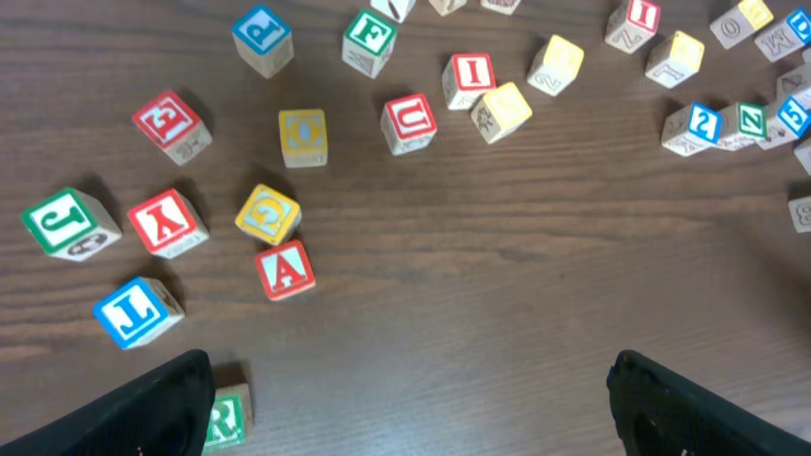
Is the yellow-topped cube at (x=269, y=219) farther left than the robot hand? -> Yes
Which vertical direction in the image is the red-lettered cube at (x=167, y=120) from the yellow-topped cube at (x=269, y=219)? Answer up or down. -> up
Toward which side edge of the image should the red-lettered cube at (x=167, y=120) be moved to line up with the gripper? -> right
